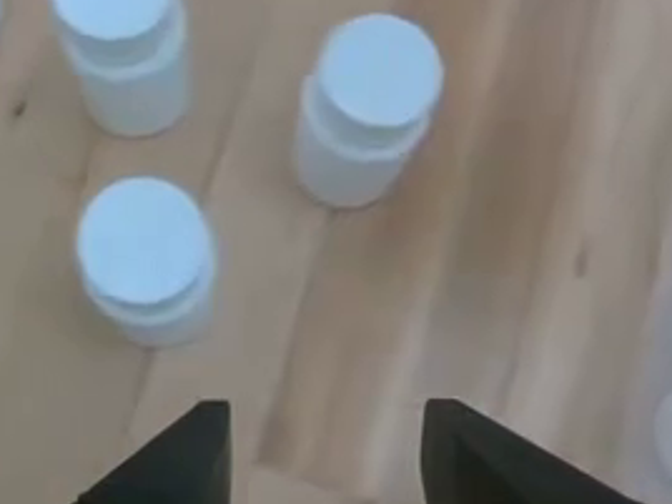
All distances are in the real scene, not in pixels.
The distance from the spot at (379,3) to the spot at (347,129) is 4.1 inches.
Measured from the camera, the spot at (585,204) is 12.4 inches away.
The spot at (134,219) sits 8.6 inches from the camera.
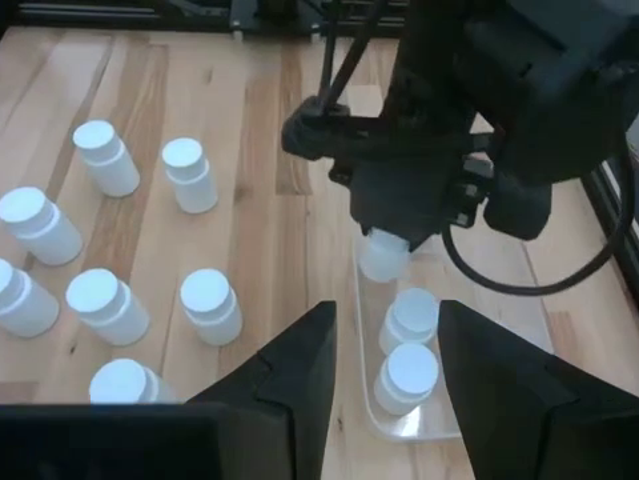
The distance from the spot at (229,382) to the spot at (61,30) is 28.1 inches.
Measured from the camera, the spot at (61,30) is 24.1 inches away.
The spot at (435,72) sits 8.8 inches from the camera.
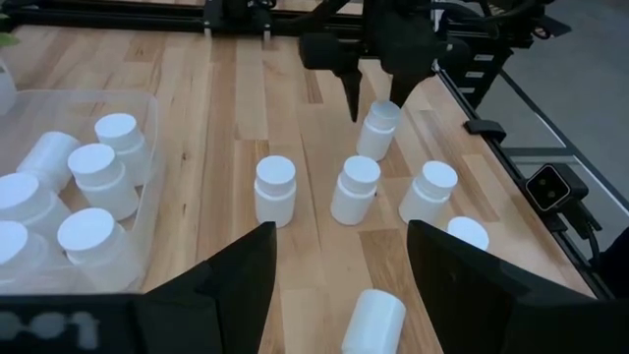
The distance from the spot at (520,133) to the spot at (174,252) is 85.8 inches.
Measured from the camera, the spot at (252,275) is 3.0 inches away.
The spot at (520,133) sits 76.5 inches from the camera.
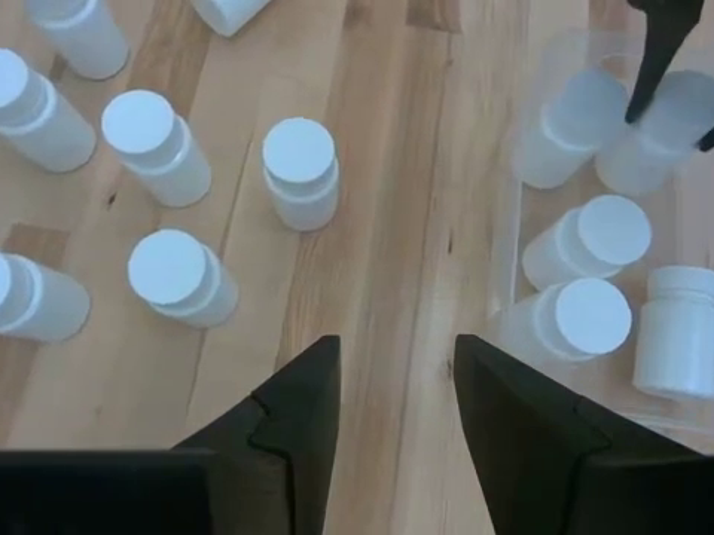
The distance from the spot at (267,317) to the spot at (237,156) is 4.2 inches.
Measured from the camera, the spot at (267,317) is 11.3 inches away.
The spot at (237,156) sits 12.3 inches from the camera.
